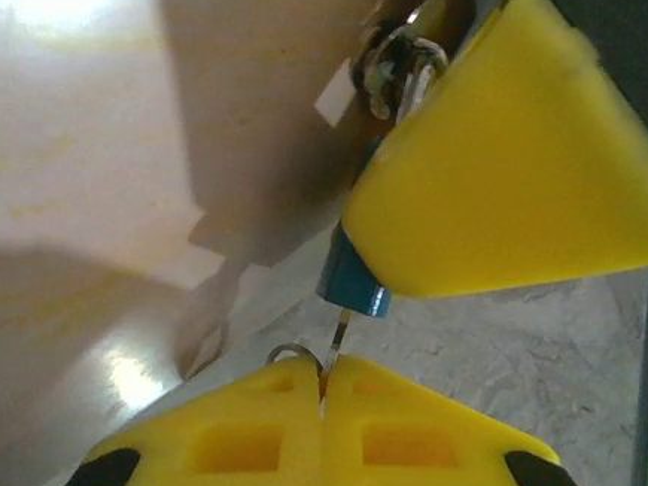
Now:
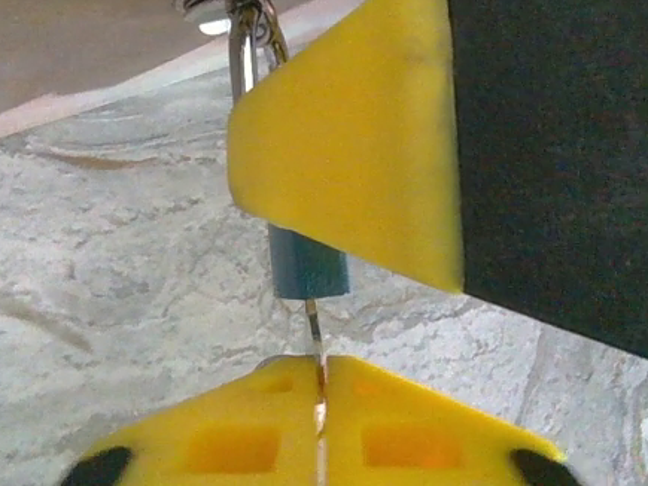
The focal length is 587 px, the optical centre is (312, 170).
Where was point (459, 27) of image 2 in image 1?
moved
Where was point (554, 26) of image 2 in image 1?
moved
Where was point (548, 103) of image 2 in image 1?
moved
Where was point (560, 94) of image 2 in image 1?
moved
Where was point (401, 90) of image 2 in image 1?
moved
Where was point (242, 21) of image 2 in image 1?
moved
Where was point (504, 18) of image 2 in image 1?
moved
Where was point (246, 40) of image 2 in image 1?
moved
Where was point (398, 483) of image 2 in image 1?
on the gripper
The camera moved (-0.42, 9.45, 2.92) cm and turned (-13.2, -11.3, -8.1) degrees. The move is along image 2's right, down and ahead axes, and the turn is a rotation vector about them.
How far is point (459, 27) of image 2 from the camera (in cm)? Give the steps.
Match in image 1: it moved, so can't triangulate
Depth ≈ 5.7 cm
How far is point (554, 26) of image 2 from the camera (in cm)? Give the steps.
Match in image 1: it moved, so can't triangulate
Depth ≈ 5.1 cm
